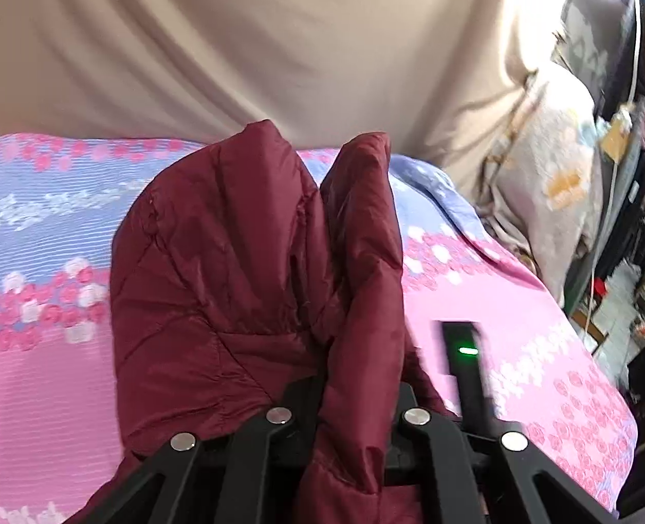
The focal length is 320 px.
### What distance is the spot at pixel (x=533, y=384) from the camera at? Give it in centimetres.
38.4 cm

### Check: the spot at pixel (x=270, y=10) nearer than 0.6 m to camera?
yes

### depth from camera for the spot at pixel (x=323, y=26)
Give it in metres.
0.437 m

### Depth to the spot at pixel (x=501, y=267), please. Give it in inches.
24.4 in

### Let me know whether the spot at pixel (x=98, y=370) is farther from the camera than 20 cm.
yes

